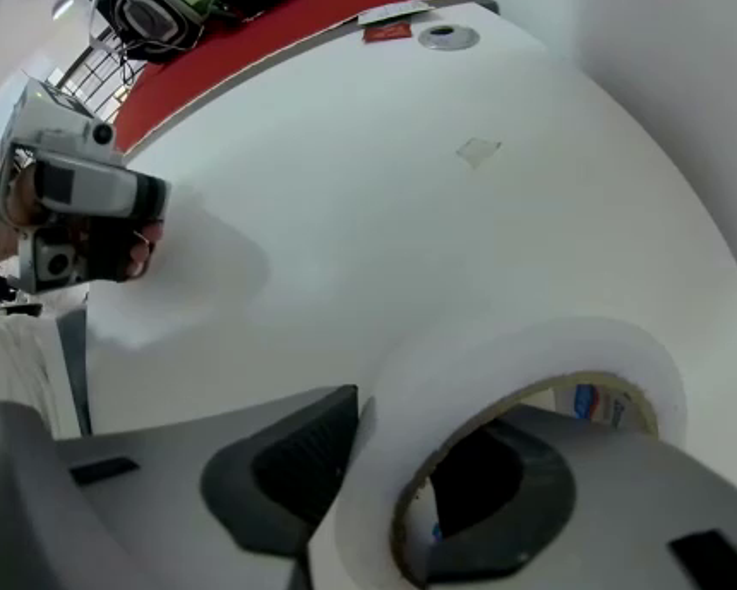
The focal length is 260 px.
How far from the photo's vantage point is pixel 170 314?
19.0cm

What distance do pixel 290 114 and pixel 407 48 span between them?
14.9 cm

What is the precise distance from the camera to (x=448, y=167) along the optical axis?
0.160m

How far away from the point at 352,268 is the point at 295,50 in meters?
0.340

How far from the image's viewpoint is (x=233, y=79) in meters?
0.275

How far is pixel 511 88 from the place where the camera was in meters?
0.163

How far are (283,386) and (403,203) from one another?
0.451 feet

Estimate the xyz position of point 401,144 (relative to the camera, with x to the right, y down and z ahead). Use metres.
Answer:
(0.024, -0.112, 0.173)

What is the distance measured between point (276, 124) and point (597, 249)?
0.288 meters

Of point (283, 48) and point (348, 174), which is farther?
point (283, 48)

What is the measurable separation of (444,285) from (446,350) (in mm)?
37

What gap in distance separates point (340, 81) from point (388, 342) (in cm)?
25.5

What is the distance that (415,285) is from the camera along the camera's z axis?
0.147m

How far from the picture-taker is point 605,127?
13.6 centimetres

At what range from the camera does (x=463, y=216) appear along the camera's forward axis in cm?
14.9

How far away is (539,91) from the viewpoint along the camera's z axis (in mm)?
156

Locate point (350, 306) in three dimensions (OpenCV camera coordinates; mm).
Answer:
(-11, 7, 153)

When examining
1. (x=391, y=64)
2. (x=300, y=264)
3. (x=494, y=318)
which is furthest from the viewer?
(x=391, y=64)

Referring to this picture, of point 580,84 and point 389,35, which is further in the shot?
point 389,35

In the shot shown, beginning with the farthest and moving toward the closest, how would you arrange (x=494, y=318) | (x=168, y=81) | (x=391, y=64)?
(x=168, y=81), (x=391, y=64), (x=494, y=318)

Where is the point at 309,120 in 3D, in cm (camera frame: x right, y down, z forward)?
(-5.7, -15.9, 20.5)

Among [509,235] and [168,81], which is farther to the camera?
[168,81]

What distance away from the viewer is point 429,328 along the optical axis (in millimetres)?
139
